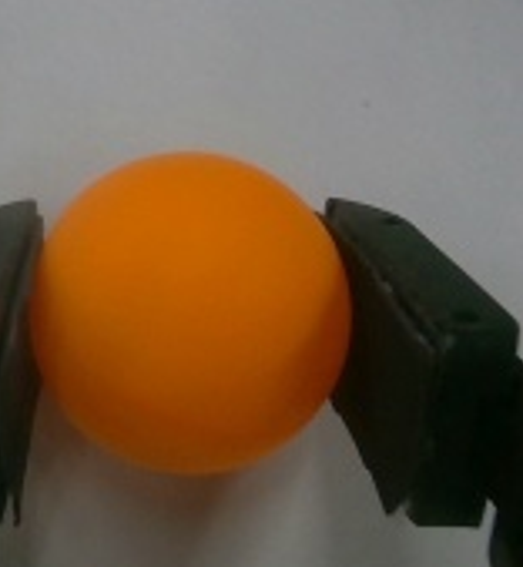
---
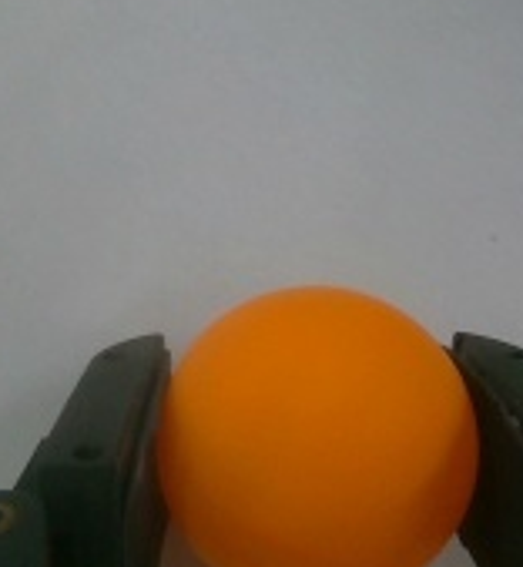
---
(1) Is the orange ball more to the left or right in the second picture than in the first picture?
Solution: right
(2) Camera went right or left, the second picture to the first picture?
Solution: right
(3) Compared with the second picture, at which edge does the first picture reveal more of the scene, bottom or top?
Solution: bottom
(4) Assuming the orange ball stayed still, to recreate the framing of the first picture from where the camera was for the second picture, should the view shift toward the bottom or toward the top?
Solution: toward the bottom
